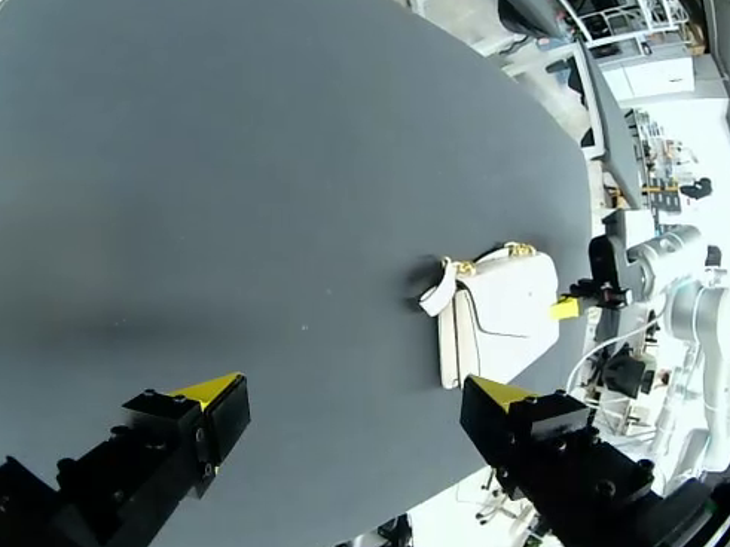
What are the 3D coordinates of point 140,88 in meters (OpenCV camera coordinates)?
(-0.169, -0.141, 0.162)

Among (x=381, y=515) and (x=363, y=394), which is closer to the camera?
(x=363, y=394)

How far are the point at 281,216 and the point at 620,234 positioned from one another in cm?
161.0

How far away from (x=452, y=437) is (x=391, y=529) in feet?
2.806

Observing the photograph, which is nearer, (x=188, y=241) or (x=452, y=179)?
(x=188, y=241)

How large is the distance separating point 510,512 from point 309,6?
3.630m

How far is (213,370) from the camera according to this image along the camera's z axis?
0.212 meters

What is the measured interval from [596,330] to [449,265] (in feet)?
4.820

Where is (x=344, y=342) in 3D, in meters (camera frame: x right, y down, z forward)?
(-0.018, 0.062, 0.276)

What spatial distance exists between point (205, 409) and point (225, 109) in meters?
0.220

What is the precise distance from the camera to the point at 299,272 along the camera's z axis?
25.0 cm

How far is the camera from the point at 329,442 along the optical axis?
27.3 cm

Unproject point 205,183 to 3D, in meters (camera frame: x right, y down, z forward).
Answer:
(-0.116, -0.066, 0.203)

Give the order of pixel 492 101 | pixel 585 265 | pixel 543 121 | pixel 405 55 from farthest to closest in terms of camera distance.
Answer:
pixel 585 265 → pixel 543 121 → pixel 492 101 → pixel 405 55

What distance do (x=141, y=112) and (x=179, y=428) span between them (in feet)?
0.738

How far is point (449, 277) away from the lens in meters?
0.311

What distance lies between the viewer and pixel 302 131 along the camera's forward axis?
24.3 centimetres

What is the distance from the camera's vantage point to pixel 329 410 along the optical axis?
27.1 centimetres

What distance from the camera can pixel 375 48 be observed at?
0.281 metres

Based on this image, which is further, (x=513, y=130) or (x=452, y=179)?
(x=513, y=130)

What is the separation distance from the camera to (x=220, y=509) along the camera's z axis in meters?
0.210

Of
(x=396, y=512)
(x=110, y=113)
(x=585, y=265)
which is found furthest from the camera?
(x=585, y=265)

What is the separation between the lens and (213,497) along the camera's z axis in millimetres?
207
